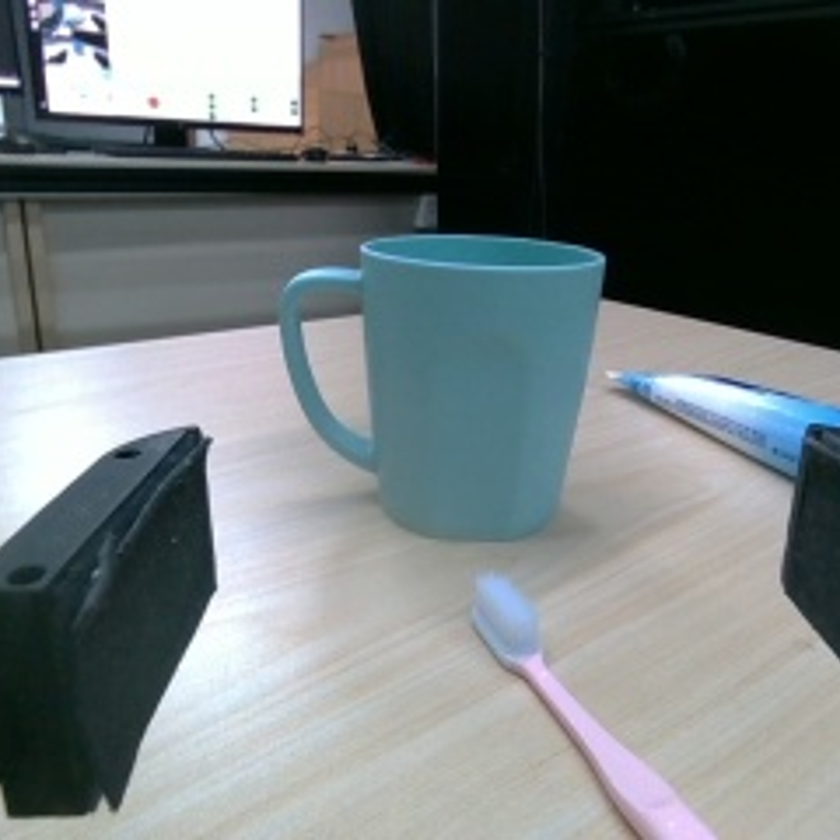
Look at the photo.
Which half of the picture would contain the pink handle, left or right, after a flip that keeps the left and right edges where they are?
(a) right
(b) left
a
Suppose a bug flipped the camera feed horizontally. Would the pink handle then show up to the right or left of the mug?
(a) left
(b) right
a
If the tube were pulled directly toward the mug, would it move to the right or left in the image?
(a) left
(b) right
a
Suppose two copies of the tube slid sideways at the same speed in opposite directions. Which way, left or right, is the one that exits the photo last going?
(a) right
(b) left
b
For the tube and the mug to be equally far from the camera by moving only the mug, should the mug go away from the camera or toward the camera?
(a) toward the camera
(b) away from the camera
b
